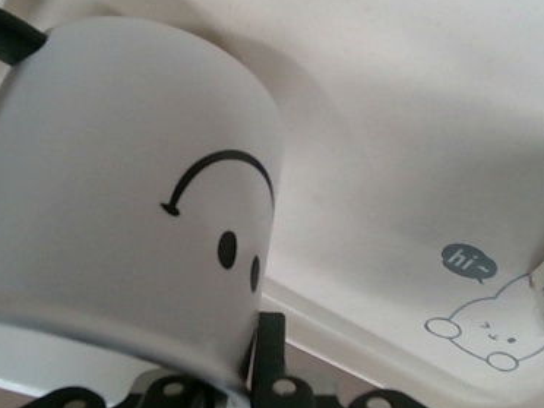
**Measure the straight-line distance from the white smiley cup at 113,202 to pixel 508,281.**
18.9 cm.

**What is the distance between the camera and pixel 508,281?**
24.4 cm.

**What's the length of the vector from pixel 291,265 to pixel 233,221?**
12.0 cm.

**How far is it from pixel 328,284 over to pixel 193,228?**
14.2 cm.

